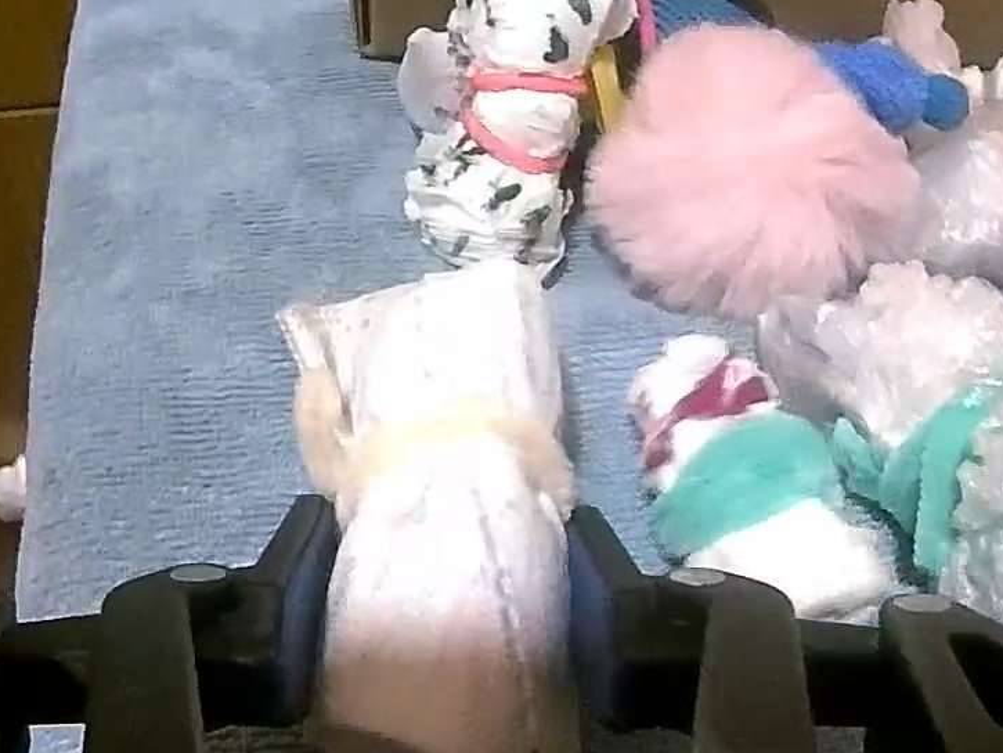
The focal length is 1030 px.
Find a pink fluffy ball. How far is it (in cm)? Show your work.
Position in the image: (746, 186)
Edge pixels: (643, 284), (844, 86)
Size in pixels = sqrt((844 - 643)^2 + (284 - 86)^2) = 282 px
Physical size: about 5.4 cm
Distance from the camera = focal length * physical size / size in pixels = 1030 * 5.4 / 282 = 19.7 cm
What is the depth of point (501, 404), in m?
0.142
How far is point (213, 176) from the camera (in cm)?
22.0
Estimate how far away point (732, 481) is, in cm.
14.9
